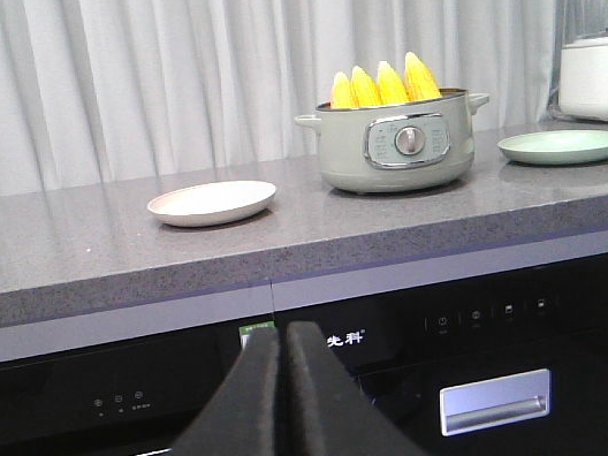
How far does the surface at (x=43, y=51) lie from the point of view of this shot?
115.5 centimeters.

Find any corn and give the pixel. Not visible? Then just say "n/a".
(x=386, y=83)

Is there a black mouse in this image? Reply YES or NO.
NO.

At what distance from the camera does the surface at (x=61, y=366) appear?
68.5 centimeters.

